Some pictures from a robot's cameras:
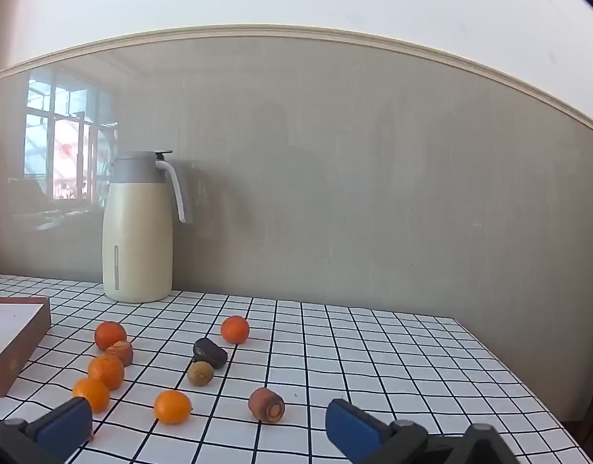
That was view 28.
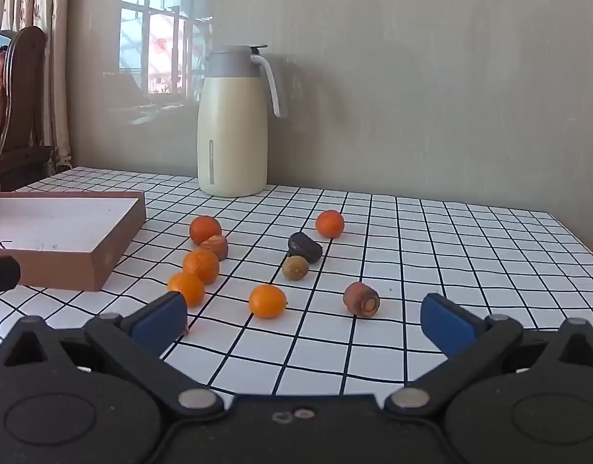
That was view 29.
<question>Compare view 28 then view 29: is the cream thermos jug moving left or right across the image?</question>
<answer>right</answer>
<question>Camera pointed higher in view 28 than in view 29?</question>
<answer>yes</answer>
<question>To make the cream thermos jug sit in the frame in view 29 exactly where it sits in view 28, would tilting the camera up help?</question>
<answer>yes</answer>
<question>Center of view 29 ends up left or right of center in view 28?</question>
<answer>left</answer>
